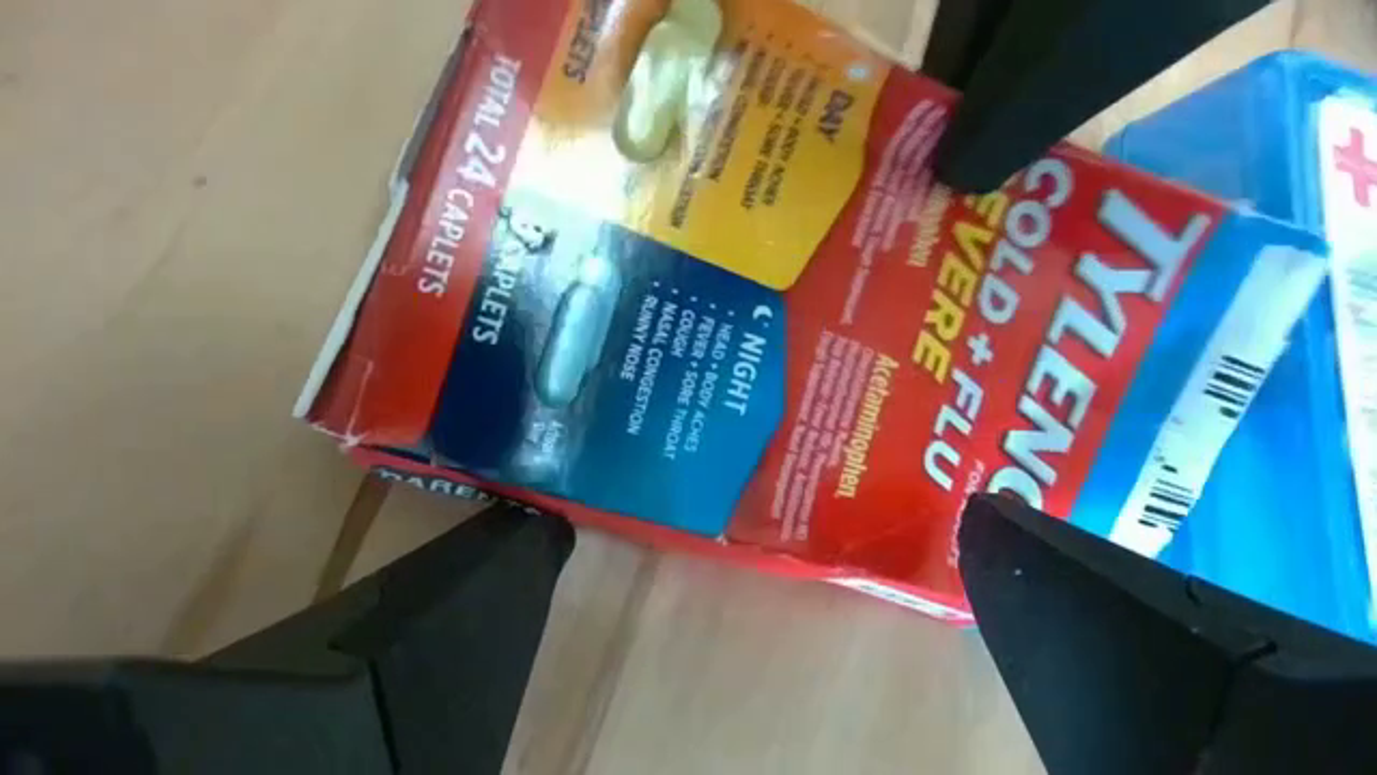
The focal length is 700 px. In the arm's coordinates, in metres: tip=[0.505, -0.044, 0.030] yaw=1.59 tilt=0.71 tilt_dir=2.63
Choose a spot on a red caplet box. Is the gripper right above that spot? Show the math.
Red caplet box: at (732, 323)
Spot straight below the gripper: (759, 513)
Gap right in the image ≈ -0.014 m
Gap up in the image ≈ 0.023 m
Image right, in the arm's axes = (cos(yaw), sin(yaw)) = (cos(1.59), sin(1.59)) = (-0.019, 1.000)
Image up, in the arm's axes = (-sin(yaw), cos(yaw)) = (-1.000, -0.019)
Move = gap right × image right + gap up × image up = -0.014 × (-0.019, 1.000) + 0.023 × (-1.000, -0.019) = (-0.023, -0.014) m
New position = tip + move = (0.505, -0.044) + (-0.023, -0.014) = (0.482, -0.058) m
Distance to move = √((-0.023)² + (-0.014)²) = 0.027 m
Lined up (within 0.02 m)? 0.027 ≥ 0.02, so no
